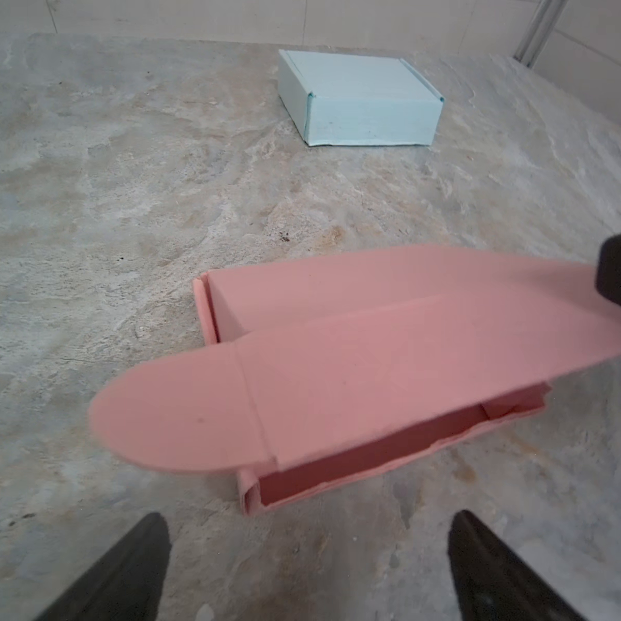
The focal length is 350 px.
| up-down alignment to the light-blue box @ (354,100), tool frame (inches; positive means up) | 5 |
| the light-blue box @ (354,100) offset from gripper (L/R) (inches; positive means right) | 2 |
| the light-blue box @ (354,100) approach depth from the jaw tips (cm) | 33 |
